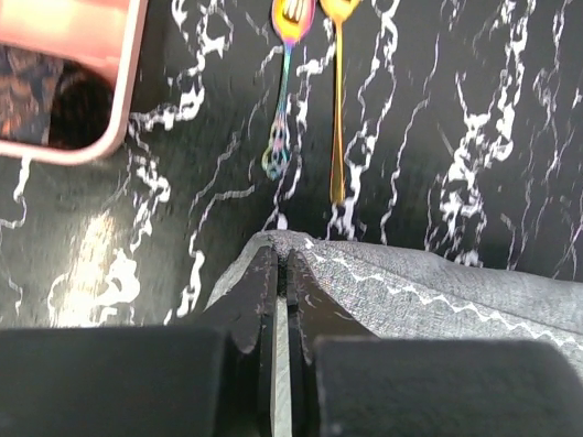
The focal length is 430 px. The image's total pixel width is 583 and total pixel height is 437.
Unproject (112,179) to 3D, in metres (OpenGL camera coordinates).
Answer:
(-0.138, 0.030, -0.329)

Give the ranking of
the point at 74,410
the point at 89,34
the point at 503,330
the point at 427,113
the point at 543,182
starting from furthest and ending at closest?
the point at 543,182 > the point at 427,113 > the point at 89,34 > the point at 503,330 > the point at 74,410

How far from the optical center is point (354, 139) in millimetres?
370

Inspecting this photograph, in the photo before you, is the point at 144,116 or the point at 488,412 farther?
the point at 144,116

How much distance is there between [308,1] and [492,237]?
0.269 meters

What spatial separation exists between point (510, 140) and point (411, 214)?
125mm

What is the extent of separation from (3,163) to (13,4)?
0.379ft

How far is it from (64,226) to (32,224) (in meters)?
0.022

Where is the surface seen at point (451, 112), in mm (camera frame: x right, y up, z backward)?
(146, 97, -389)

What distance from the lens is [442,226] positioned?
392 mm

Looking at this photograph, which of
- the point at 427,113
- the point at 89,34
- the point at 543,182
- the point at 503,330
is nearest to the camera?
the point at 503,330

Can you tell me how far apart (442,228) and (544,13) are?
23.4 centimetres

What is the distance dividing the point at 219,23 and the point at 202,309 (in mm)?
232

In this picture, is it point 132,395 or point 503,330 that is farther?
point 503,330

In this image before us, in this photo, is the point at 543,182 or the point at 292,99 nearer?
the point at 292,99

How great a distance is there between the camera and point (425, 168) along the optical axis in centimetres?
38.6

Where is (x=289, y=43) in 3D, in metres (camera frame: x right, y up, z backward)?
(-0.002, 0.146, -0.351)

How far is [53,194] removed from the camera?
321 mm

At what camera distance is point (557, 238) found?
0.420 metres

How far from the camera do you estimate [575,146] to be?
0.420m

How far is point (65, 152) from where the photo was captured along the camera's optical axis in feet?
0.805

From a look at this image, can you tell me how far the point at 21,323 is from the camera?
321 mm

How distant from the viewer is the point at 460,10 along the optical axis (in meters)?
0.386
